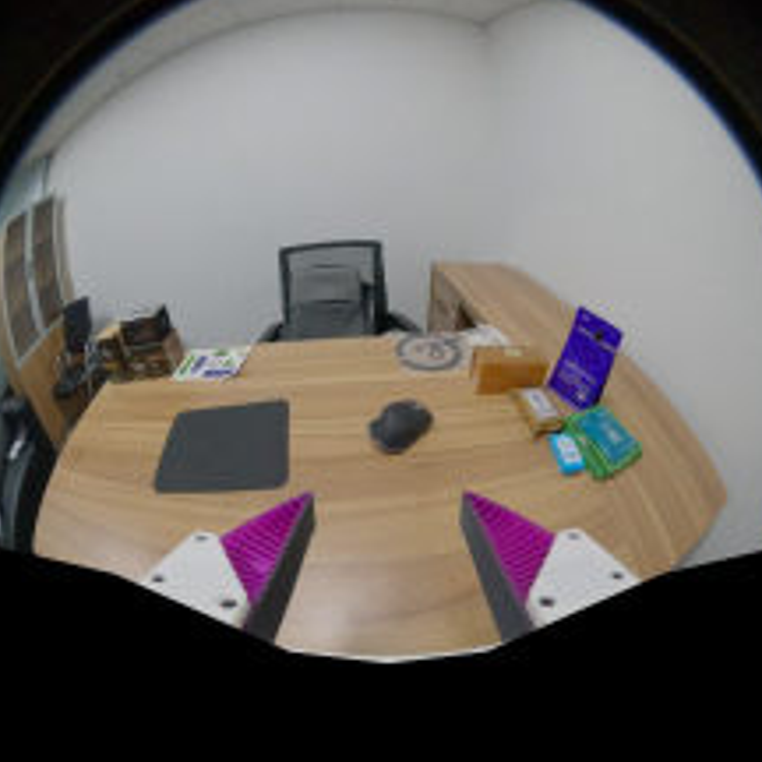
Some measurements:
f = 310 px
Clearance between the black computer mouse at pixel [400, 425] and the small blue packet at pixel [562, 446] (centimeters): 21.6 cm
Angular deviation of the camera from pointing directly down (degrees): 54°
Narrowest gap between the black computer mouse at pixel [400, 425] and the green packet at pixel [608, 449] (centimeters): 23.1 cm
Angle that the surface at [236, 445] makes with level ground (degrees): 1°
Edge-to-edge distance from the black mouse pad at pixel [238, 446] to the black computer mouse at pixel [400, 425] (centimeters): 13.9 cm
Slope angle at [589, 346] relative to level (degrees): 80°
